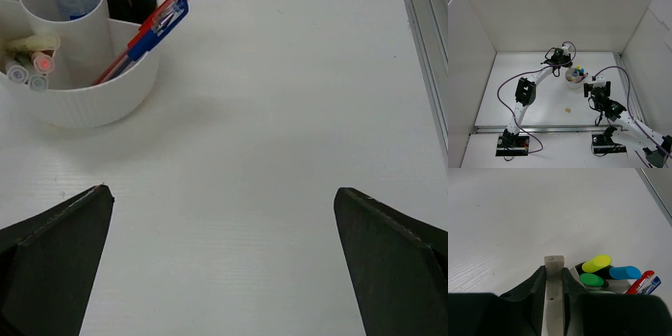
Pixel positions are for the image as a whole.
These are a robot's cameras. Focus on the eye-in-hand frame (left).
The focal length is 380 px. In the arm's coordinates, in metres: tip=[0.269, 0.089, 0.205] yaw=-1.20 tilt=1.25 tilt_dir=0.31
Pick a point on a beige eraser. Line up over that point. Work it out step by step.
Beige eraser: at (31, 42)
Where the gripper would land: (187, 251)
Offset right in the image ≈ -0.127 m
Offset up in the image ≈ 0.138 m
Image right, in the arm's axes = (cos(yaw), sin(yaw)) = (cos(-1.20), sin(-1.20)) = (0.362, -0.932)
Image up, in the arm's axes = (-sin(yaw), cos(yaw)) = (0.932, 0.362)
Move = offset right × image right + offset up × image up = -0.127 × (0.362, -0.932) + 0.138 × (0.932, 0.362) = (0.083, 0.168) m
New position = tip + move = (0.269, 0.089) + (0.083, 0.168) = (0.352, 0.257) m
Distance to move = √(0.083² + 0.168²) = 0.187 m
Already lined up (within 0.02 m)? 0.187 ≥ 0.02, so no
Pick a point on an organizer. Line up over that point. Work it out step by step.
Organizer: at (99, 105)
Where the gripper would land: (187, 251)
Offset right in the image ≈ -0.079 m
Offset up in the image ≈ 0.108 m
Image right, in the arm's axes = (cos(yaw), sin(yaw)) = (cos(-1.20), sin(-1.20)) = (0.362, -0.932)
Image up, in the arm's axes = (-sin(yaw), cos(yaw)) = (0.932, 0.362)
Move = offset right × image right + offset up × image up = -0.079 × (0.362, -0.932) + 0.108 × (0.932, 0.362) = (0.072, 0.113) m
New position = tip + move = (0.269, 0.089) + (0.072, 0.113) = (0.341, 0.202) m
Distance to move = √(0.072² + 0.113²) = 0.134 m
Already lined up (within 0.02 m)? 0.134 ≥ 0.02, so no
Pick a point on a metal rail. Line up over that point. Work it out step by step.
Metal rail: at (441, 96)
Where the gripper would land: (187, 251)
Offset right in the image ≈ 0.305 m
Offset up in the image ≈ 0.189 m
Image right, in the arm's axes = (cos(yaw), sin(yaw)) = (cos(-1.20), sin(-1.20)) = (0.362, -0.932)
Image up, in the arm's axes = (-sin(yaw), cos(yaw)) = (0.932, 0.362)
Move = offset right × image right + offset up × image up = 0.305 × (0.362, -0.932) + 0.189 × (0.932, 0.362) = (0.287, -0.216) m
New position = tip + move = (0.269, 0.089) + (0.287, -0.216) = (0.556, -0.127) m
Distance to move = √(0.287² + (-0.216)²) = 0.359 m
Already lined up (within 0.02 m)? 0.359 ≥ 0.02, so no
